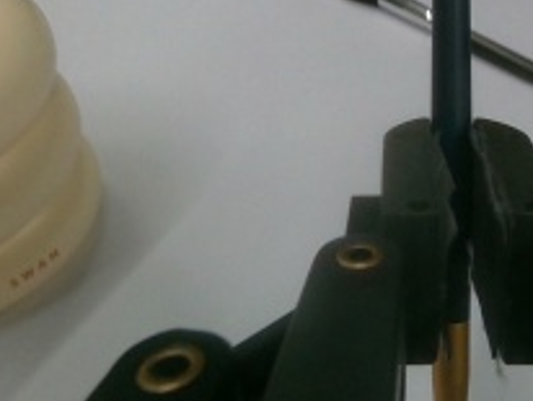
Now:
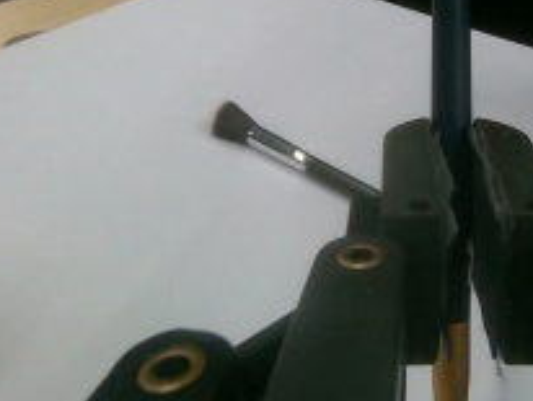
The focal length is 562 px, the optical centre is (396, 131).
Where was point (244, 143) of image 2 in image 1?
[375, 4]
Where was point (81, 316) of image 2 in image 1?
[260, 146]
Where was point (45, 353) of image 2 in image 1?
[237, 172]
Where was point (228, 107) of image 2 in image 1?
out of view
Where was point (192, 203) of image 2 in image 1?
[337, 56]
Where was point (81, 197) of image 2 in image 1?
[236, 47]
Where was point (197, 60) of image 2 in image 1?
out of view
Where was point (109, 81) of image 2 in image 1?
out of view
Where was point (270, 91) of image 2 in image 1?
out of view
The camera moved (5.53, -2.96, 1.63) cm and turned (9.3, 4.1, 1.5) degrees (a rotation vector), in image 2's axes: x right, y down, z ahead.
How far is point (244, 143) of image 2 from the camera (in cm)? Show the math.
Same point in image 1: (375, 4)
Lens distortion: small
With the camera's turn undone = (375, 4) rotated by (-9.3, -4.1, -1.5) degrees = (333, 98)
Disparity in x = 333 - 244 = 89 px
Pixels from centre = 333 - 396 = -63 px
Depth = (focal length * move right - pixels from centre * move ahead) / disparity = (562 * 5.53 - (-63) * 1.63) / 89 = (3107.86 - (-102.69)) / 89 = 3210.55 / 89 = 36.1 cm
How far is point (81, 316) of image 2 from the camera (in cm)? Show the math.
Same point in image 1: (260, 146)
Lens distortion: small
With the camera's turn undone = (260, 146) rotated by (-9.3, -4.1, -1.5) degrees = (215, 244)
Disparity in x = 215 - 81 = 134 px
Pixels from centre = 215 - 396 = -181 px
Depth = (focal length * move right - pixels from centre * move ahead) / disparity = (562 * 5.53 - (-181) * 1.63) / 134 = (3107.86 - (-295.03)) / 134 = 3402.89 / 134 = 25.4 cm
